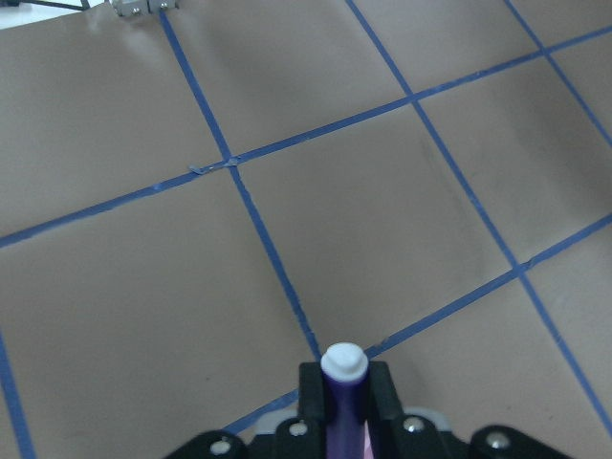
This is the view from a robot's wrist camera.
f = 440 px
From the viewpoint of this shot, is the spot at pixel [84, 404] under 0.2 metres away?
No.
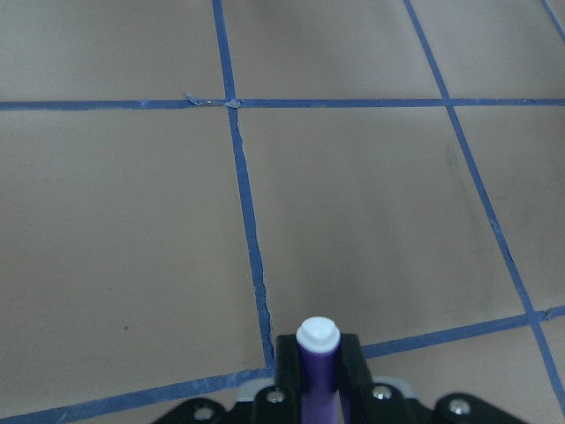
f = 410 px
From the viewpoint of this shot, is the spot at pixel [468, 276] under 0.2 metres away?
No.
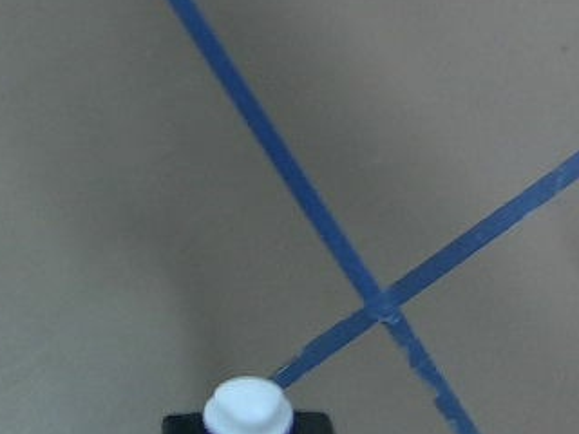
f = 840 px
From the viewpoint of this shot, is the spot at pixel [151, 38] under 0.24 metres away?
No.
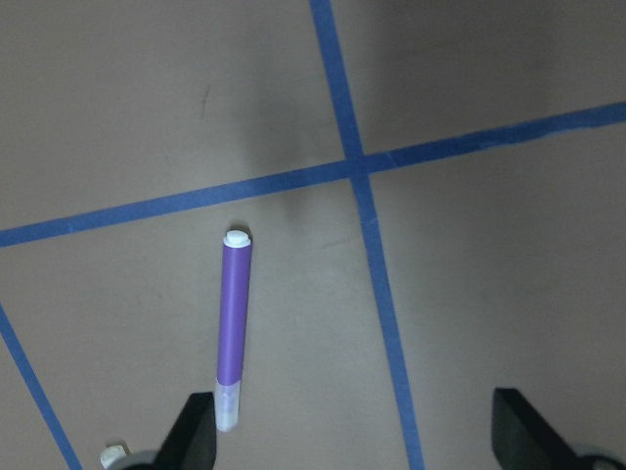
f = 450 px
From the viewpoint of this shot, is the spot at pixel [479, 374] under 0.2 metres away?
No.
